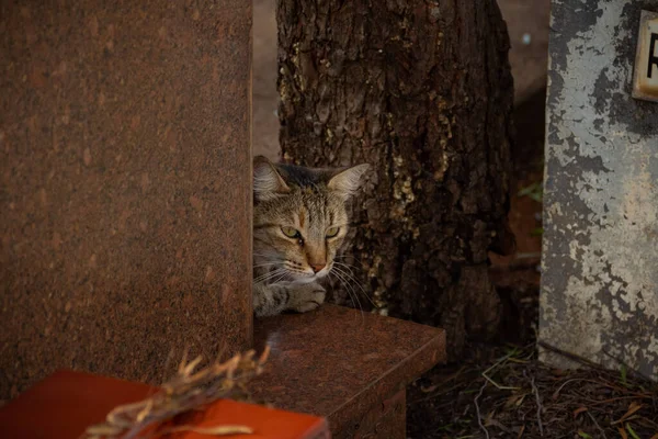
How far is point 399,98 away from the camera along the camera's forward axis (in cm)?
341

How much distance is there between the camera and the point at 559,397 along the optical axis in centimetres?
321

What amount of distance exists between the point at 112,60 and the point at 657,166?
2.03m

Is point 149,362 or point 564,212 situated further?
point 564,212

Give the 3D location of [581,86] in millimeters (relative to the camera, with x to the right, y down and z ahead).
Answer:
(943, -497, 3066)

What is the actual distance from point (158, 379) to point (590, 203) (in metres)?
1.90

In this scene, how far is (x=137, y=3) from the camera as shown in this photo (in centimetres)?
168

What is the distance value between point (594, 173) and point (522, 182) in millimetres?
2737

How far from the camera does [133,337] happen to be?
1791mm

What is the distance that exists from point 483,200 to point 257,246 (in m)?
1.18

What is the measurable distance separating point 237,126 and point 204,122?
130 mm

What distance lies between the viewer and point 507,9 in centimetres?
541

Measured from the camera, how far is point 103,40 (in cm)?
160

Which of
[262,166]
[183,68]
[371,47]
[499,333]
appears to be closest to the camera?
[183,68]

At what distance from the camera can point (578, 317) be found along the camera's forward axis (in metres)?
3.28

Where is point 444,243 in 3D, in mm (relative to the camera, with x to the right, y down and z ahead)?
(513, 104, 3643)

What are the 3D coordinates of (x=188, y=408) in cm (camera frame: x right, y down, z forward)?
(-22, 29, 127)

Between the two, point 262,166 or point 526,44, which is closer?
point 262,166

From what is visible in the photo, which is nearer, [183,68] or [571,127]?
[183,68]

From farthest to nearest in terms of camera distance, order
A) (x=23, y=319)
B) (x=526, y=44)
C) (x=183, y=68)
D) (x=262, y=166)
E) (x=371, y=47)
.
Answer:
(x=526, y=44), (x=371, y=47), (x=262, y=166), (x=183, y=68), (x=23, y=319)

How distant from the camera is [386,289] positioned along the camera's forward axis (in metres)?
3.62

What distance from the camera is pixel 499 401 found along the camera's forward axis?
3361 mm

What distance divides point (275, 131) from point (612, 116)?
297cm
